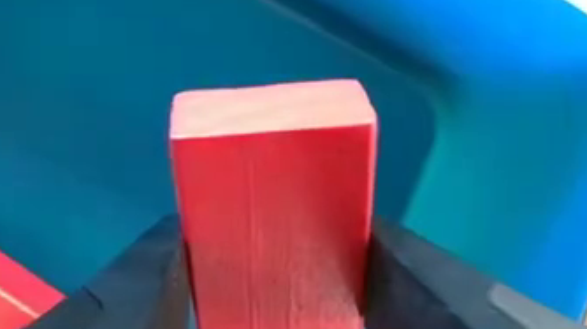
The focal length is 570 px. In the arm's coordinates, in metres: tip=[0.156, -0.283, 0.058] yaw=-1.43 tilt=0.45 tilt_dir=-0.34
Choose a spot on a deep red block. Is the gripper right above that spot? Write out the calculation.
Deep red block: at (275, 234)
Going straight down, the gripper lands at: (275, 236)
Error right in the image ≈ -0.007 m
Error up in the image ≈ 0.003 m
Image right, in the arm's axes = (cos(yaw), sin(yaw)) = (cos(-1.43), sin(-1.43)) = (0.140, -0.990)
Image up, in the arm's axes = (-sin(yaw), cos(yaw)) = (0.990, 0.140)
Move = error right × image right + error up × image up = -0.007 × (0.140, -0.990) + 0.003 × (0.990, 0.140) = (0.002, 0.007) m
Goal = tip + move = (0.156, -0.283) + (0.002, 0.007) = (0.158, -0.276) m
Distance to move = √(0.002² + 0.007²) = 0.007 m
Lined up (within 0.02 m)? 0.007 < 0.02, so yes
